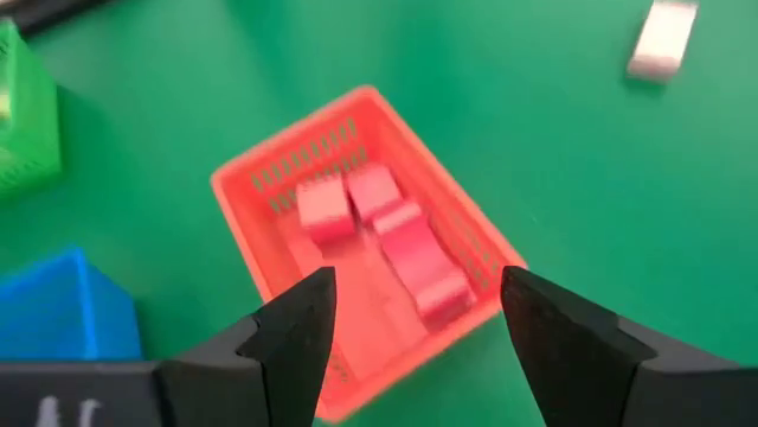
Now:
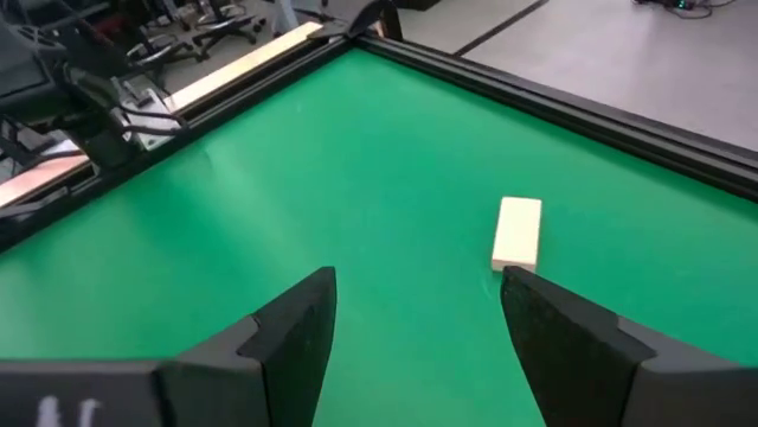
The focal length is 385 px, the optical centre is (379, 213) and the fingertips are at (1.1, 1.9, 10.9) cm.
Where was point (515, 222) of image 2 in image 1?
[666, 25]
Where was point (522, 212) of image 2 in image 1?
[672, 21]
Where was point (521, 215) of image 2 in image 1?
[671, 23]
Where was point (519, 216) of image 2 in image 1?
[668, 24]
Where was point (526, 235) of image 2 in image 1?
[675, 38]
